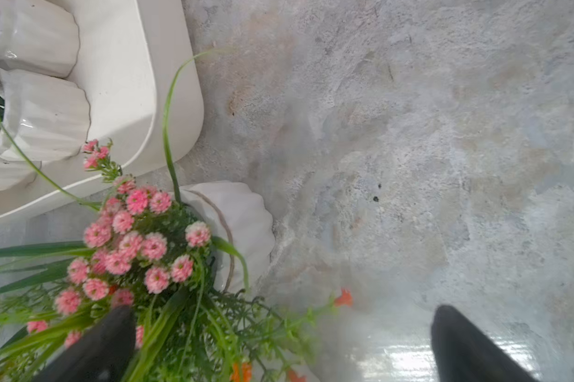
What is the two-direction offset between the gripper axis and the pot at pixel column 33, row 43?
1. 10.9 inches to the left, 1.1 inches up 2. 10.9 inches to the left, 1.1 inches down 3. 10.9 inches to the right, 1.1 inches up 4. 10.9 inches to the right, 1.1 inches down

1.

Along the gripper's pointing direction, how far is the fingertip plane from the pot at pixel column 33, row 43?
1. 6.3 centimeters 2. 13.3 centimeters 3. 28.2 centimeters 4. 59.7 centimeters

3.

